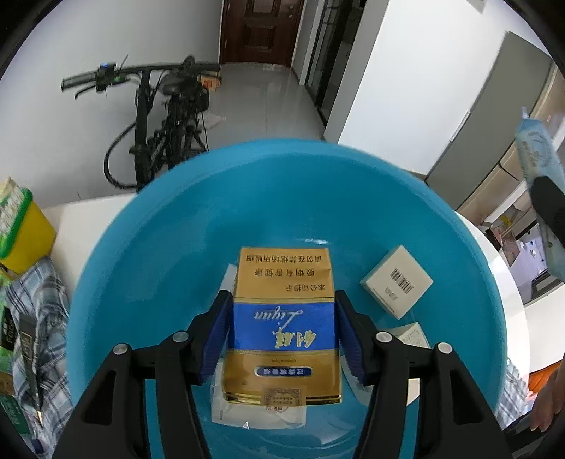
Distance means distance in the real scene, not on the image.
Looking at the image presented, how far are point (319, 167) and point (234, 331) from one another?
0.145m

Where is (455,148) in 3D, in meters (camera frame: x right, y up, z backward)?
(1.359, 0.703, -1.191)

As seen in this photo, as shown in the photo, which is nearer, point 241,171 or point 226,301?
point 226,301

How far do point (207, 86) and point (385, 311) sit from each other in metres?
2.626

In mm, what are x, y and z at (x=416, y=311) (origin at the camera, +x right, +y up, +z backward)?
(149, -81, -199)

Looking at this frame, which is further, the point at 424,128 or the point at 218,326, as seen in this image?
the point at 424,128

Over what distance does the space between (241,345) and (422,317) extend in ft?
0.674

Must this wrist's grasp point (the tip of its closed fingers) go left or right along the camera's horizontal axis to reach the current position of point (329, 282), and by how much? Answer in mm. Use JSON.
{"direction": "right", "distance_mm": 24}

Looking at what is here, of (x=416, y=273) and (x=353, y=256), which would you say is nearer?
(x=416, y=273)

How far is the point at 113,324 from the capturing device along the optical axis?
0.091m

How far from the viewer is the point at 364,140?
52.38 inches

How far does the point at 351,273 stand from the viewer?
0.723ft

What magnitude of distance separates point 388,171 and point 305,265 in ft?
0.435

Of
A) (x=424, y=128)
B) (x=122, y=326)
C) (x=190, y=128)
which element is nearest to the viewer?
(x=122, y=326)

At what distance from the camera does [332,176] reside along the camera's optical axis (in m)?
0.185

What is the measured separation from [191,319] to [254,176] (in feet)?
0.432

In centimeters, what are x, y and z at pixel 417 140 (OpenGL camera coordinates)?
(101.6, 73.4, -128.1)

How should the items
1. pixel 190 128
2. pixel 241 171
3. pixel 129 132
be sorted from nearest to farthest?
pixel 241 171 → pixel 129 132 → pixel 190 128

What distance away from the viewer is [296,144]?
0.565 ft

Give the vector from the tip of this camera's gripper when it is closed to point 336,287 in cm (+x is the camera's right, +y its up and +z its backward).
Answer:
(5.5, -1.5, -8.0)

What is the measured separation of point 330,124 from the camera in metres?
1.450

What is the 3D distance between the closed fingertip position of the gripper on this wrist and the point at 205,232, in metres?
0.079

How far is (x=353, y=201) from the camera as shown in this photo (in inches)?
7.82

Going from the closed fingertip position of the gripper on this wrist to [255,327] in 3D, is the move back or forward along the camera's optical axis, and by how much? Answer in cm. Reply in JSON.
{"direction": "back", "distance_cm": 3.4}

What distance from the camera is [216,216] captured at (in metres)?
0.165

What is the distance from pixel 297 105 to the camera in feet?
6.463

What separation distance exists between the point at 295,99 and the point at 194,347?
2532mm
